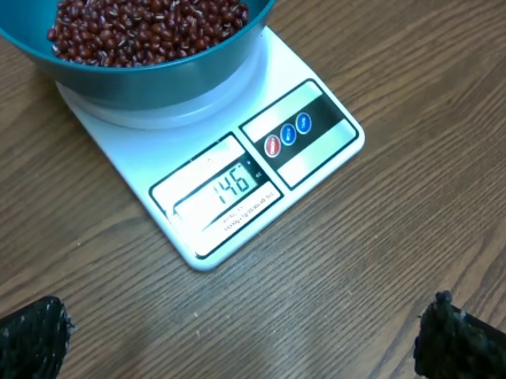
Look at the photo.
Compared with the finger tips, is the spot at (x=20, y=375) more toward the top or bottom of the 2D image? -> bottom
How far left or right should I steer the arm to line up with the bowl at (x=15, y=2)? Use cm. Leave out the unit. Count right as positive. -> -13.3
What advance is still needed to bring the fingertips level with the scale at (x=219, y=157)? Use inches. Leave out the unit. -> 6.1
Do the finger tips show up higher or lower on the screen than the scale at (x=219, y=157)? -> lower
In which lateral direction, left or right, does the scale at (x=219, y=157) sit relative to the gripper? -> left
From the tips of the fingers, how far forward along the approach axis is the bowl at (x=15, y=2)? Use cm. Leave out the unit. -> 16.2
